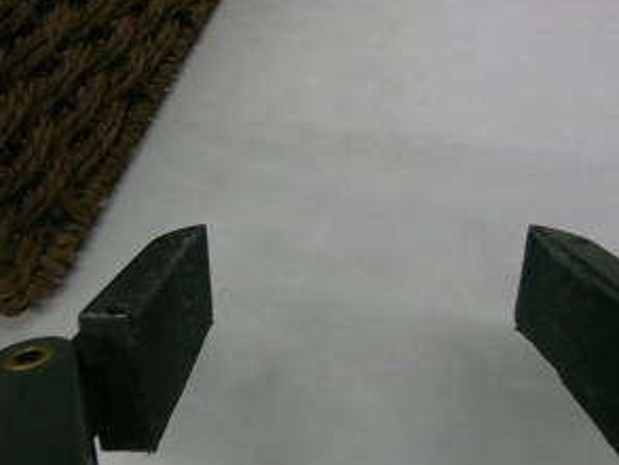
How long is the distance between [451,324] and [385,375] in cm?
2.3

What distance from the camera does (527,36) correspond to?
186 mm

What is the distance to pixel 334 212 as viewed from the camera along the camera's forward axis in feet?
0.476

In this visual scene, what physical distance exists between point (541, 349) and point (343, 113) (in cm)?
11.1

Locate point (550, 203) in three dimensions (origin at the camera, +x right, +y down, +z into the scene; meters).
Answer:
(0.076, -0.009, 0.142)

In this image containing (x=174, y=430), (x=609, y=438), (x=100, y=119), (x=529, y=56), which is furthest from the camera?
(x=529, y=56)

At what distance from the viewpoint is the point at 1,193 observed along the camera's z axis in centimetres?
11.0

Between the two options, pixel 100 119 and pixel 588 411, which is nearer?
pixel 588 411

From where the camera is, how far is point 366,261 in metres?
0.135

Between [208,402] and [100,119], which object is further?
[100,119]

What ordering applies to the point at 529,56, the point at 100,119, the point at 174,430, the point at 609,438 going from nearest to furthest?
the point at 609,438 → the point at 174,430 → the point at 100,119 → the point at 529,56

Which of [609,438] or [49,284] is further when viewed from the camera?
[49,284]

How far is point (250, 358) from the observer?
122 mm

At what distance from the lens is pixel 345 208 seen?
14.6 centimetres

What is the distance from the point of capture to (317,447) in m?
0.109

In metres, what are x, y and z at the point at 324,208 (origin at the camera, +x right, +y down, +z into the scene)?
(0.005, -0.008, 0.146)

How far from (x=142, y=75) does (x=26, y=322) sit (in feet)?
0.281

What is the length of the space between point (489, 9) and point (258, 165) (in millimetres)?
129

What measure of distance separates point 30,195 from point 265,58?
0.108m

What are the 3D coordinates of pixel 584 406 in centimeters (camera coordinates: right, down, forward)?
(4.6, 2.9, 7.5)

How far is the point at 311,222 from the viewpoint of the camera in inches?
5.66

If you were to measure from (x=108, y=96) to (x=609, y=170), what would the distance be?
0.532 ft

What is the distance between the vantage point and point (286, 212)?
0.480ft
